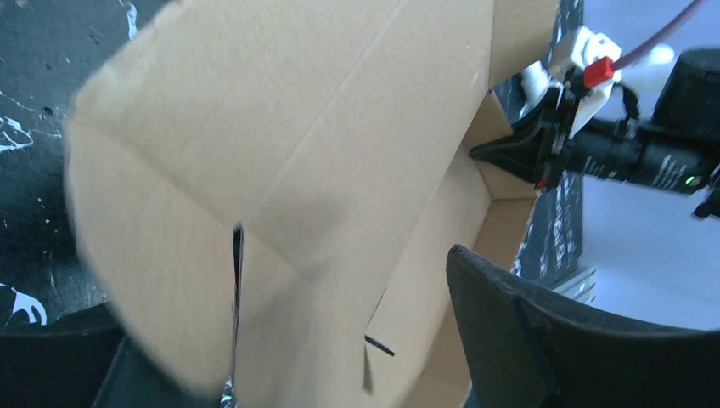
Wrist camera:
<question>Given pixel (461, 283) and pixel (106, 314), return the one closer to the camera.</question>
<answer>Out of pixel (461, 283) and pixel (106, 314), closest to the camera is pixel (106, 314).</answer>
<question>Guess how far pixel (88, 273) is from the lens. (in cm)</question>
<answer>The range from the camera to pixel (88, 273) is 21.9cm.</answer>
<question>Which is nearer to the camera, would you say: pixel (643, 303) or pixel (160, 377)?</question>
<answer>Out of pixel (643, 303) and pixel (160, 377), closest to the camera is pixel (160, 377).</answer>
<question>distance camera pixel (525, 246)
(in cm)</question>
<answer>Seen from the camera, pixel (525, 246) lies at a depth of 57.5cm.</answer>
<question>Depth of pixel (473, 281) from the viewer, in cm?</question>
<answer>The range from the camera to pixel (473, 281) is 11.9cm.</answer>
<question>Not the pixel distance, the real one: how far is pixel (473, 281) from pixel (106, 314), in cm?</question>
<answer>A string stretched from pixel (473, 281) to pixel (106, 314) would measure 10.1cm.</answer>
